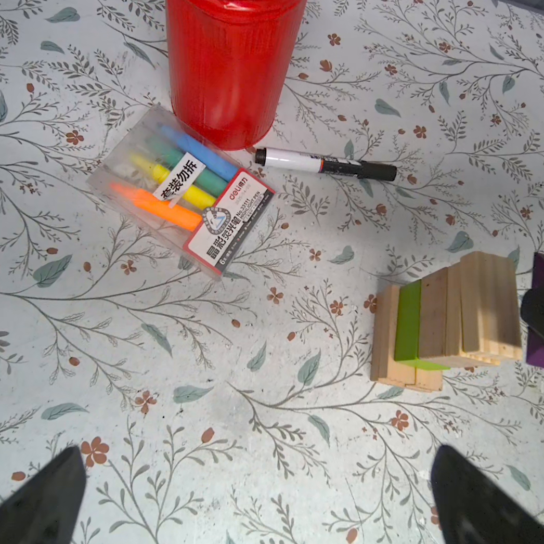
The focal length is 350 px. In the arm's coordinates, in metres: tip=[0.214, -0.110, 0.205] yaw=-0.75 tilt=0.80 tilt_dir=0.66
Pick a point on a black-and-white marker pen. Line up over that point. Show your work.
Black-and-white marker pen: pixel (269, 157)
Where the gripper would land: (212, 419)
Error right in the picture ≈ 0.045 m
Error up in the picture ≈ 0.218 m
Picture right, in the arm's axes = (cos(yaw), sin(yaw)) = (cos(-0.75), sin(-0.75)) = (0.732, -0.682)
Picture up, in the arm's axes = (-sin(yaw), cos(yaw)) = (0.682, 0.732)
Move = error right × picture right + error up × picture up = 0.045 × (0.732, -0.682) + 0.218 × (0.682, 0.732) = (0.182, 0.129) m
Goal = tip + move = (0.214, -0.110) + (0.182, 0.129) = (0.396, 0.019) m
Distance to move = √(0.182² + 0.129²) = 0.223 m
Lined up to begin with (within 0.02 m)? 0.223 ≥ 0.02, so no
